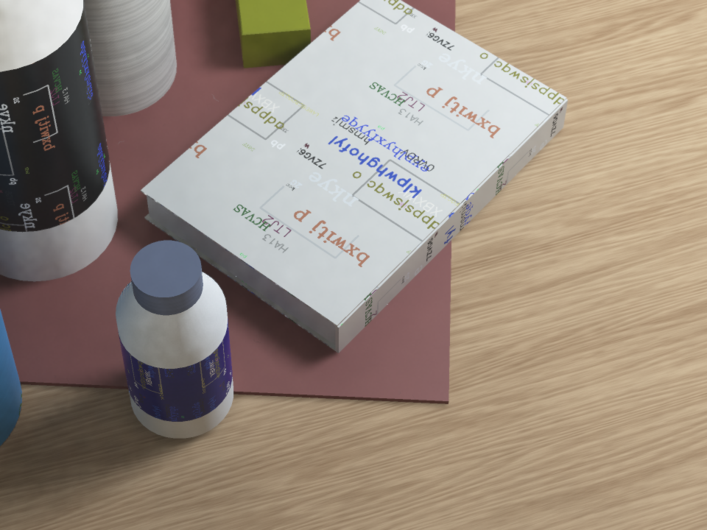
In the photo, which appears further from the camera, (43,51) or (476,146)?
(476,146)

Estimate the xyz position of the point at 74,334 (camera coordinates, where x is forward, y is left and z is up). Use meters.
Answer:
(0.823, 0.134, -0.033)

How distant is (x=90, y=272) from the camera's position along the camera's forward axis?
2.771ft

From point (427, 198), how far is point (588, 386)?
0.401ft

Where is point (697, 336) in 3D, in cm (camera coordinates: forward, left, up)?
(82.9, -16.6, -3.4)

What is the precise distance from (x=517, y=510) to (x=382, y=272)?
131 mm

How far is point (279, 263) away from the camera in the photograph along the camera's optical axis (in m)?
0.821

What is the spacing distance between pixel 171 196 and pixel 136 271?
0.128 metres

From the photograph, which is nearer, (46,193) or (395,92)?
(46,193)

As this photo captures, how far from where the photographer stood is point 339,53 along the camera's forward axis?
35.54 inches

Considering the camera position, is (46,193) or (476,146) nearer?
(46,193)

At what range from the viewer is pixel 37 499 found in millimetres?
773

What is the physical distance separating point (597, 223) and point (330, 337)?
0.508ft

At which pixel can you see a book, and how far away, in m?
(354, 165), 0.857 m

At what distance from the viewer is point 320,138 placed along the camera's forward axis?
86.8 cm

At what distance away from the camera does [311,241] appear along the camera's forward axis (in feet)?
2.720

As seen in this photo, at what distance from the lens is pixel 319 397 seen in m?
0.805

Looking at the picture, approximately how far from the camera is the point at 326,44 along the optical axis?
90.6 centimetres
